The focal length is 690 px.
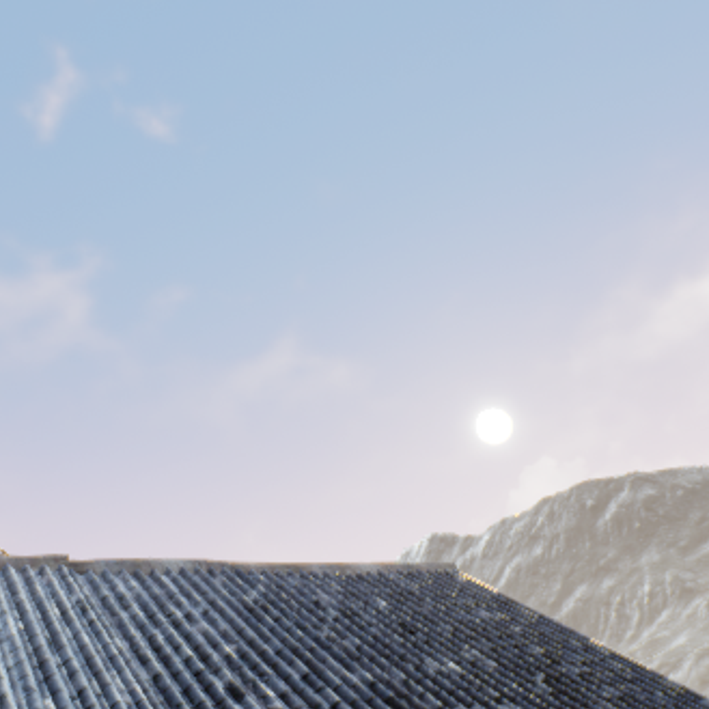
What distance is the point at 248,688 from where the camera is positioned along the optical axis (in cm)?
571

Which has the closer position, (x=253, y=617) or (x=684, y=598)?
(x=253, y=617)

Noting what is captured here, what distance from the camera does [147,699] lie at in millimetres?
5131

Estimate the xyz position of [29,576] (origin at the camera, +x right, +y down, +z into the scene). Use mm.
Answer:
(-3371, 2303, 6849)

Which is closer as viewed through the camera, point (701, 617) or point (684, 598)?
point (701, 617)

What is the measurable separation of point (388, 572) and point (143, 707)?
213 inches

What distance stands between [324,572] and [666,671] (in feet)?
218

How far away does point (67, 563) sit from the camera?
24.3 feet

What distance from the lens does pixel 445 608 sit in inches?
344

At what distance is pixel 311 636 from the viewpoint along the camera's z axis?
7034 mm

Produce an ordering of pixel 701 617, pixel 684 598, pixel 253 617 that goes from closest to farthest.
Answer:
pixel 253 617, pixel 701 617, pixel 684 598

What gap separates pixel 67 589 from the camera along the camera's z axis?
681 cm

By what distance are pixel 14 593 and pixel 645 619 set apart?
88.3 m

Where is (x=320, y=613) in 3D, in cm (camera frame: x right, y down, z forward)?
(-43, 291, 767)

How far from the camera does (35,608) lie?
624cm

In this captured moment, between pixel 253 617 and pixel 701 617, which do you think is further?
pixel 701 617

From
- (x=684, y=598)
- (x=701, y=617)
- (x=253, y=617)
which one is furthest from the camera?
(x=684, y=598)

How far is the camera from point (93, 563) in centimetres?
758

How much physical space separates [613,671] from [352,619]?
2928 millimetres

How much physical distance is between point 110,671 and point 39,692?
0.62 m

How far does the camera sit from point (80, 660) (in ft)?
17.9

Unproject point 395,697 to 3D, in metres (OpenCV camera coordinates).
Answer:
(0.32, 2.99, 6.02)

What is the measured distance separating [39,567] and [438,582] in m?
5.38
